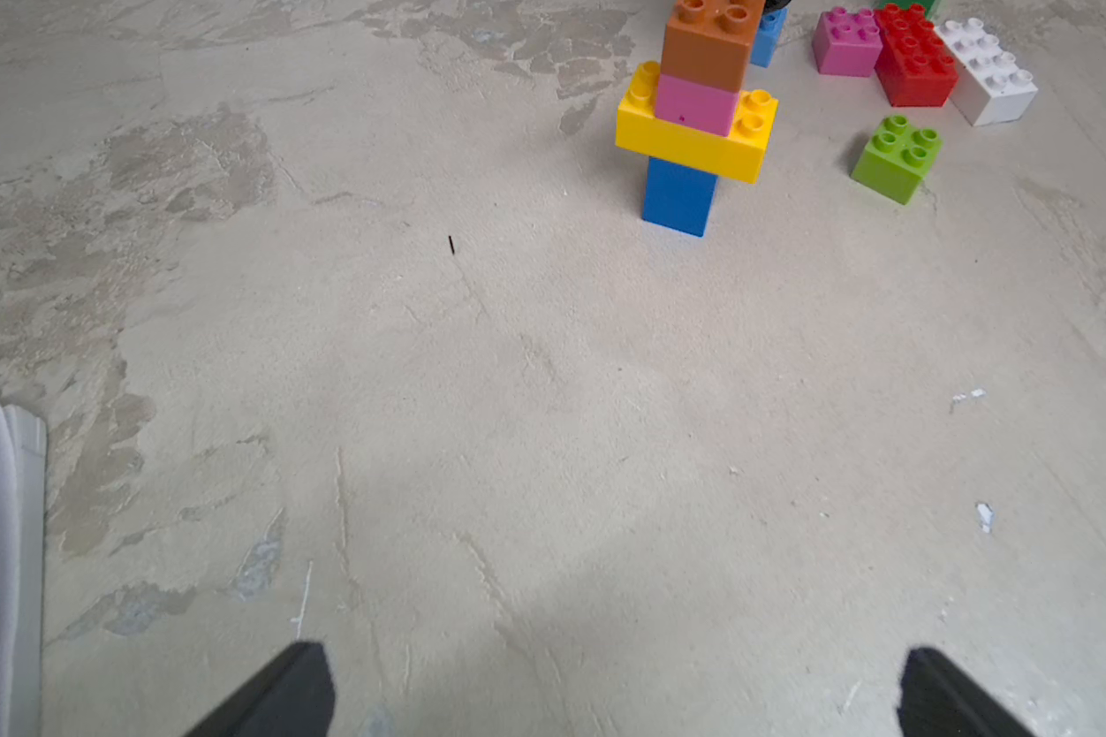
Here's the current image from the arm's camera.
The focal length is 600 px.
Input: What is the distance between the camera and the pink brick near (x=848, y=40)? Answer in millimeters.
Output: Estimated at 345 mm.
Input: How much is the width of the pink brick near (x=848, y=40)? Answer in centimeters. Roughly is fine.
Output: 4 cm, roughly.
